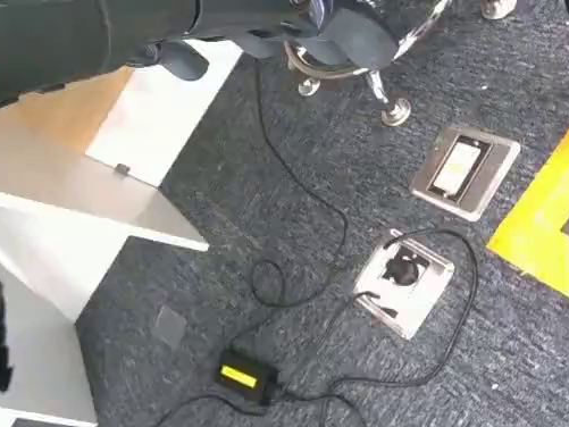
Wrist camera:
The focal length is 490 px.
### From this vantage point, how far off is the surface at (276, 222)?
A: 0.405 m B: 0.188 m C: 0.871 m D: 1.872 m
C: 0.871 m

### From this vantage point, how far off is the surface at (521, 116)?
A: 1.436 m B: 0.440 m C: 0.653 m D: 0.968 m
C: 0.653 m

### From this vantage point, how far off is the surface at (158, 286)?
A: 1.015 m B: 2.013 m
A: 1.015 m

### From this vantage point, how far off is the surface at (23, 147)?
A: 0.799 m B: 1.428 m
A: 0.799 m

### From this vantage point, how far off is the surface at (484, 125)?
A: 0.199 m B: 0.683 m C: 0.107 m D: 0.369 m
B: 0.683 m

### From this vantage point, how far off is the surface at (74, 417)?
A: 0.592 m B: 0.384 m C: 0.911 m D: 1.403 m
C: 0.911 m

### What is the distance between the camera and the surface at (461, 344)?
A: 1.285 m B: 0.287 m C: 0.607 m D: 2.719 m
C: 0.607 m

